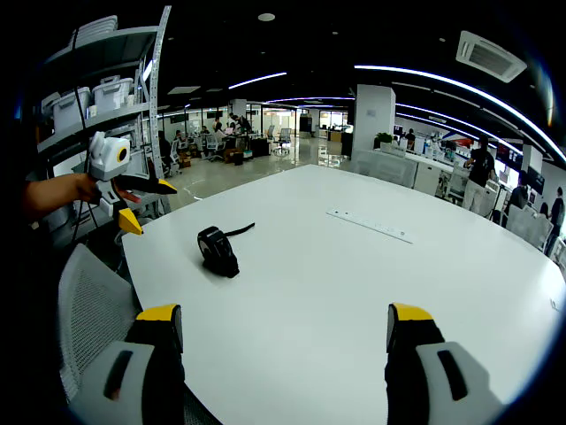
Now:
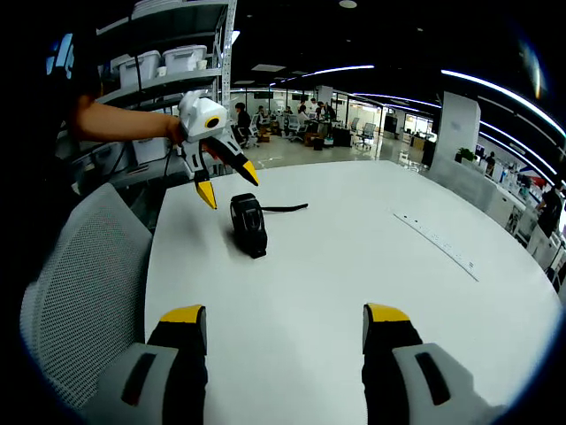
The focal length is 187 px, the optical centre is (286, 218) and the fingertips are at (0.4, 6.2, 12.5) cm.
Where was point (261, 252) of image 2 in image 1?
[236, 271]
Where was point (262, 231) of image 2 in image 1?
[232, 255]
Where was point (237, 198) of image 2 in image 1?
[204, 233]
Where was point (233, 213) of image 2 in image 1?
[203, 246]
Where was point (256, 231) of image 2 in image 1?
[228, 256]
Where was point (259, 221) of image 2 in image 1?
[228, 247]
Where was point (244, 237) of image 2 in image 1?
[216, 263]
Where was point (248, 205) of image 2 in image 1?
[216, 237]
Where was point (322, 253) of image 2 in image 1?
[281, 259]
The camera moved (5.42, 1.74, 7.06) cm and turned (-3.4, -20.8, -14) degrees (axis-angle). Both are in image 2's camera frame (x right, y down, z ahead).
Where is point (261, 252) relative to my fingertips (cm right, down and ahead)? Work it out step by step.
In image 1: (236, 271)
Lens distortion: too large to triangulate
Depth: about 30.7 cm
Right of the camera = (x - centre x) * depth / focal length = (261 - 286) * 30.7 / 187 = -4.1 cm
Down from the camera = (y - centre y) * depth / focal length = (252 - 218) * 30.7 / 187 = 5.6 cm
Offset = (right, down, depth) - fingertips = (-4.1, 5.6, 30.7) - (0.4, 6.2, 12.5) = (-4.5, -0.6, 18.2) cm
Between the fingers? no
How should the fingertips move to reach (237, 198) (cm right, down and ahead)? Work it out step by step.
In image 1: (204, 233)
Lens distortion: too large to triangulate
Depth: about 30.8 cm
Right of the camera: about -8.2 cm
Down from the camera: about -3.4 cm
Offset = (right, down, depth) - fingertips = (-8.2, -3.4, 30.8) - (0.4, 6.2, 12.5) = (-8.6, -9.6, 18.3) cm
Between the fingers? no
